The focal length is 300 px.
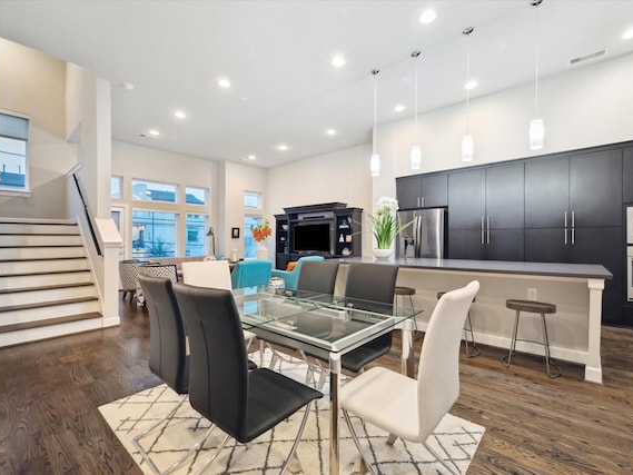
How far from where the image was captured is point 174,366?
5.15 ft

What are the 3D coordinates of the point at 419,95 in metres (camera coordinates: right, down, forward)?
(1.67, -2.31, 4.82)

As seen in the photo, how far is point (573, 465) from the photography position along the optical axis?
161 cm

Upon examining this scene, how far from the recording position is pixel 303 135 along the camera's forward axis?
663cm

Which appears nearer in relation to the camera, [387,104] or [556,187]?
[556,187]

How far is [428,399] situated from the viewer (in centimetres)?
118

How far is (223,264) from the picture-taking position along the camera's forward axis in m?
2.74

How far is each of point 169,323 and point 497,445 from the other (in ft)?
6.59

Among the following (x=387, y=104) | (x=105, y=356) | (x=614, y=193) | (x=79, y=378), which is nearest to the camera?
(x=79, y=378)

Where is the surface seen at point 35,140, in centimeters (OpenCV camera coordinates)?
(-598, -206, 614)

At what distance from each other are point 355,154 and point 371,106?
2.17 metres

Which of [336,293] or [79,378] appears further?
[336,293]

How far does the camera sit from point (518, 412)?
2106 mm

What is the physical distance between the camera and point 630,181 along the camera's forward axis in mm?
3800

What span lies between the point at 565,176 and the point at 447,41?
8.26 feet

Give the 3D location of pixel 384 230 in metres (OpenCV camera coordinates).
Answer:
(0.82, -0.08, 3.60)

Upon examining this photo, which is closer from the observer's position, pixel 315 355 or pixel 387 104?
pixel 315 355

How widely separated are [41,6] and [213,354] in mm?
3983

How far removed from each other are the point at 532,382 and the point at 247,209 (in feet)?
25.4

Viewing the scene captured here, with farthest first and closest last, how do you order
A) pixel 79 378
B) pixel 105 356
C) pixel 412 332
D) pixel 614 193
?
pixel 614 193 → pixel 105 356 → pixel 79 378 → pixel 412 332

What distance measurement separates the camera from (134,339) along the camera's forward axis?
349 cm

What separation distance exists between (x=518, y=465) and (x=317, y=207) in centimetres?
635

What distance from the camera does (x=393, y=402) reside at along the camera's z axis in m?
1.42
